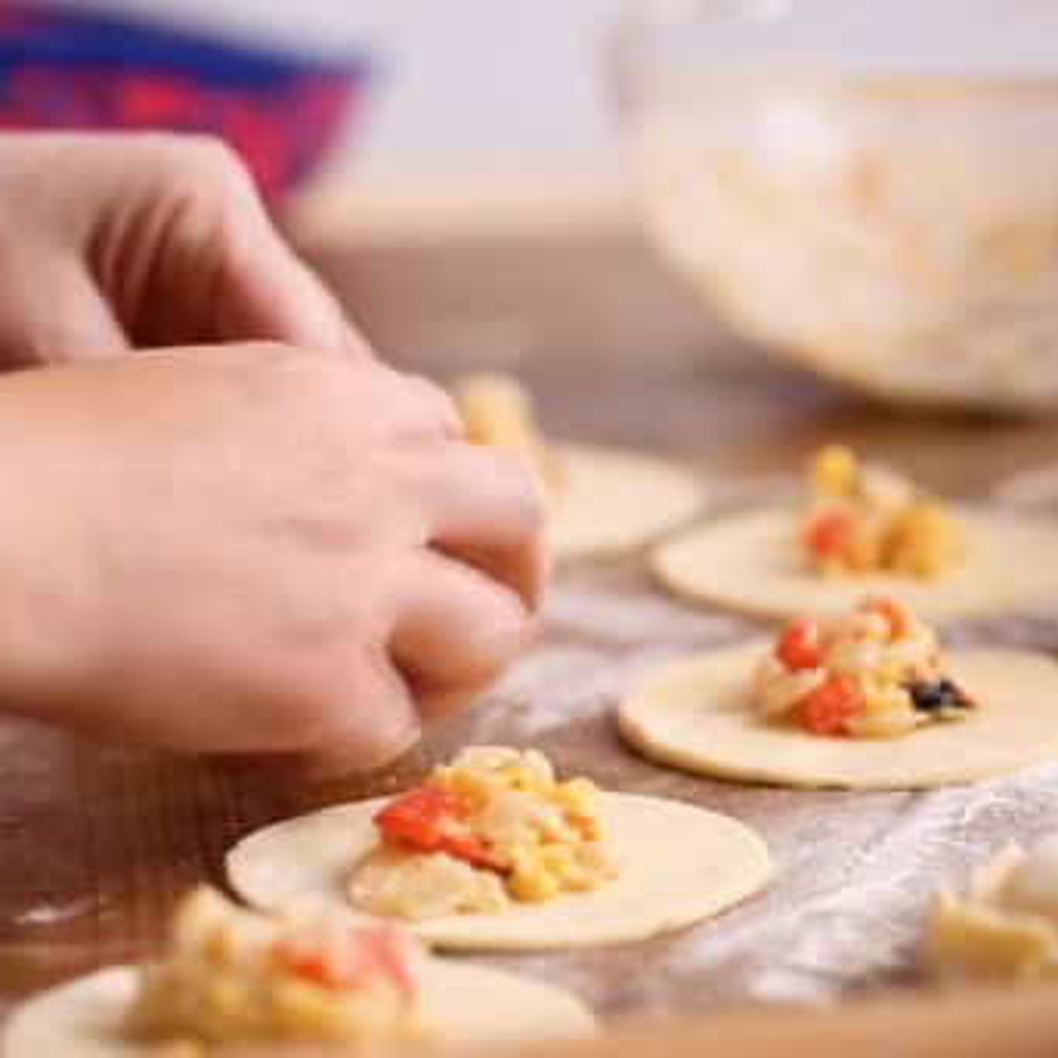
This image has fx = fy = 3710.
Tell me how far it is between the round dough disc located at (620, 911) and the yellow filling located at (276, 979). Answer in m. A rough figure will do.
About 0.09 meters.

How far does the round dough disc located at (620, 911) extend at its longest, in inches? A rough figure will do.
It comes to about 4 inches.

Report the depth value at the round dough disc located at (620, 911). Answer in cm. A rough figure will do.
Approximately 66 centimeters.

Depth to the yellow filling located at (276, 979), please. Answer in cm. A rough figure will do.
Close to 59 centimeters.

